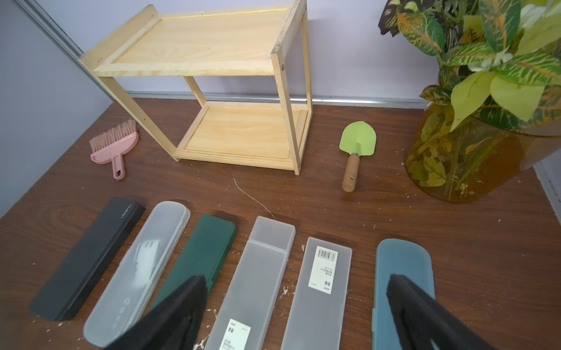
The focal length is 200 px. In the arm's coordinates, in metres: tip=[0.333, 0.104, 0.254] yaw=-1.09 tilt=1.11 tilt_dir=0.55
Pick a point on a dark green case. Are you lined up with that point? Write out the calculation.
Dark green case: at (201, 258)
Where the gripper would land if lowered straight down: (311, 317)
Gap right in the picture ≈ -0.181 m
Gap up in the picture ≈ 0.079 m
Picture right, in the arm's axes = (cos(yaw), sin(yaw)) = (cos(-1.09), sin(-1.09)) = (0.462, -0.887)
Picture up, in the arm's axes = (-sin(yaw), cos(yaw)) = (0.887, 0.462)
Move = gap right * picture right + gap up * picture up = -0.181 * (0.462, -0.887) + 0.079 * (0.887, 0.462) = (-0.014, 0.197) m
Target = tip + move = (0.333, 0.104) + (-0.014, 0.197) = (0.319, 0.301) m
Distance to move = sqrt((-0.014)^2 + 0.197^2) = 0.197 m
Lined up (within 0.02 m)? 0.197 >= 0.02, so no
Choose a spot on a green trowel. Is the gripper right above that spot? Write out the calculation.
Green trowel: at (357, 143)
Where the gripper would land if lowered straight down: (311, 317)
Gap right in the picture ≈ 0.118 m
Gap up in the picture ≈ 0.295 m
Picture right, in the arm's axes = (cos(yaw), sin(yaw)) = (cos(-1.09), sin(-1.09)) = (0.462, -0.887)
Picture up, in the arm's axes = (-sin(yaw), cos(yaw)) = (0.887, 0.462)
Move = gap right * picture right + gap up * picture up = 0.118 * (0.462, -0.887) + 0.295 * (0.887, 0.462) = (0.316, 0.032) m
Target = tip + move = (0.333, 0.104) + (0.316, 0.032) = (0.649, 0.136) m
Distance to move = sqrt(0.316^2 + 0.032^2) = 0.318 m
Lined up (within 0.02 m)? 0.318 >= 0.02, so no
